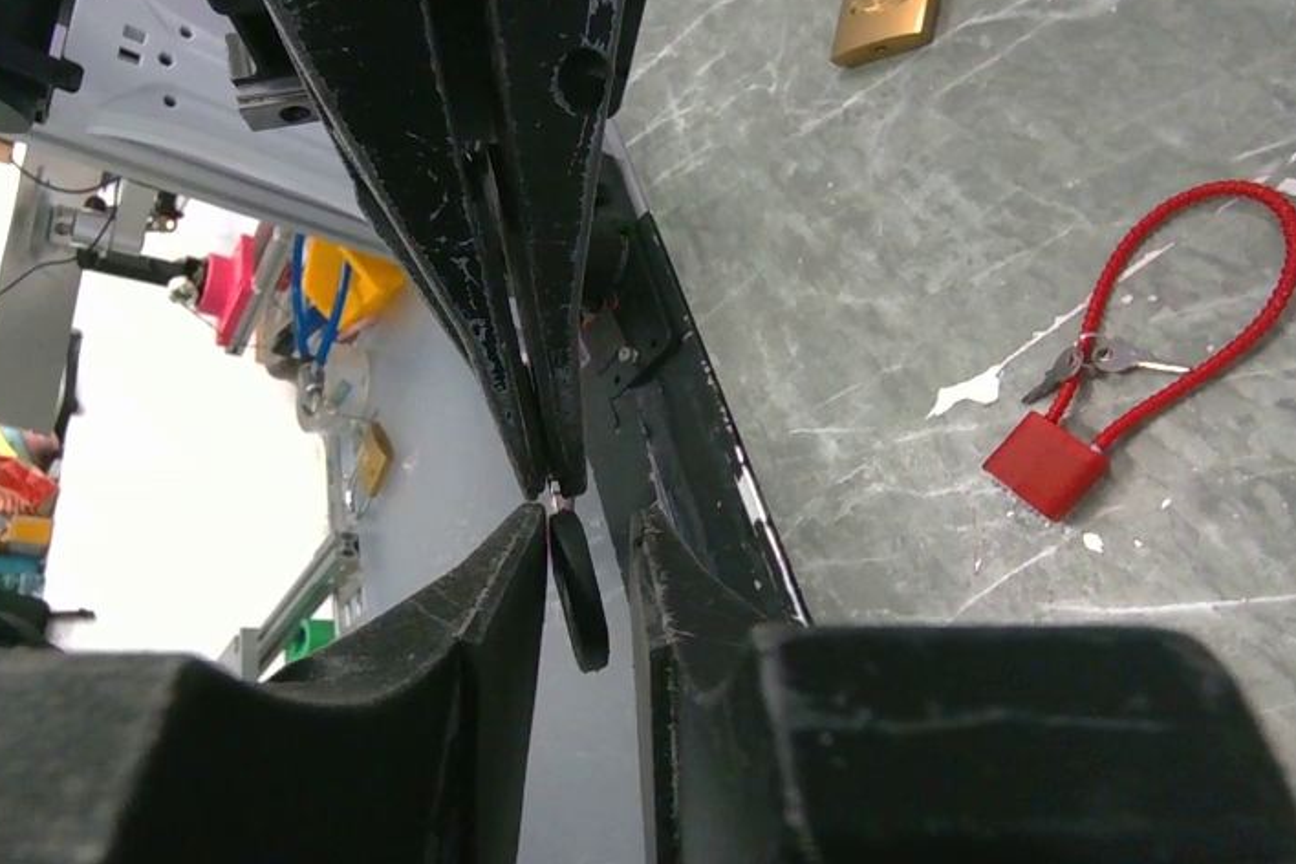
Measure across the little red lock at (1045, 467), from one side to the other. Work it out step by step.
Actual span: about 3.0 cm
Opposite edges: (1021, 498), (1070, 436)
Span in the image = sqrt((1070 - 1021)^2 + (498 - 436)^2) = 79 px
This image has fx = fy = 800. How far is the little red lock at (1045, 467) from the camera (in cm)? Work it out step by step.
Distance = focal length * actual span / span in the image = 800 * 3.0 / 79 = 30.4 cm
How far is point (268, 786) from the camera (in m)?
0.05
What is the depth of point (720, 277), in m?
0.50
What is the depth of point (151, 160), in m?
0.70
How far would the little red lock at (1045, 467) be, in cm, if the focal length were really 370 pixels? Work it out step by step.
Distance = focal length * actual span / span in the image = 370 * 3.0 / 79 = 14.1 cm
